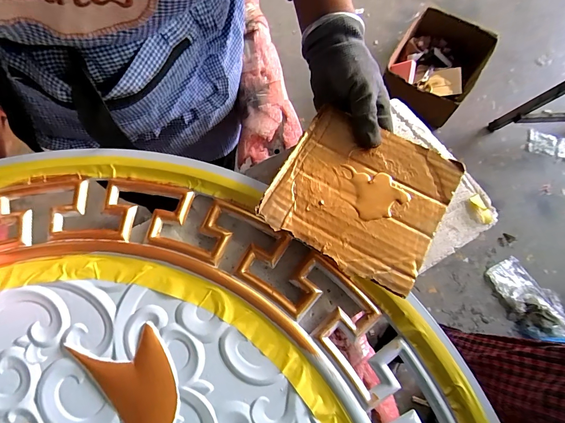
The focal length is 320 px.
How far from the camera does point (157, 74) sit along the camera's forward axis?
329mm

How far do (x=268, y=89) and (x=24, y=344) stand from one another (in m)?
0.454

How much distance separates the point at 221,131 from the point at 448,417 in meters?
0.509

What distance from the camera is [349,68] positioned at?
0.308 m

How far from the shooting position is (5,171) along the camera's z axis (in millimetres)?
338

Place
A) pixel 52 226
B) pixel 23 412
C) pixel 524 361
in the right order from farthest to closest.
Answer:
pixel 524 361
pixel 52 226
pixel 23 412

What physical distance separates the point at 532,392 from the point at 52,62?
65.5 cm

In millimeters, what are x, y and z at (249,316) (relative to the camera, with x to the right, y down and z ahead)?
(-33, 102, 309)

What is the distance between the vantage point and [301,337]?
0.998 feet

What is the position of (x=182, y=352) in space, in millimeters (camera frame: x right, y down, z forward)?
(-94, 133, 297)

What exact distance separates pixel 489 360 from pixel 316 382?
336 millimetres

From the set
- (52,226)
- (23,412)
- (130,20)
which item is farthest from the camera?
(52,226)

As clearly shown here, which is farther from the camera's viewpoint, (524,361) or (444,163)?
(524,361)

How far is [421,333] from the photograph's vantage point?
1.001ft

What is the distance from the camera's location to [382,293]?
315 mm

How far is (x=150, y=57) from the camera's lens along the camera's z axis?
0.321 metres

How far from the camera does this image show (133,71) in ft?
1.037

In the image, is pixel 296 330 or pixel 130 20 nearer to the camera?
pixel 130 20

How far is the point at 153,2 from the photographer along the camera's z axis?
0.720 feet

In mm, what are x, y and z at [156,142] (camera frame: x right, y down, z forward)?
(-195, -107, 488)

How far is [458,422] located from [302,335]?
6.40 inches

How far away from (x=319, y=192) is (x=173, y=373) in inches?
8.59
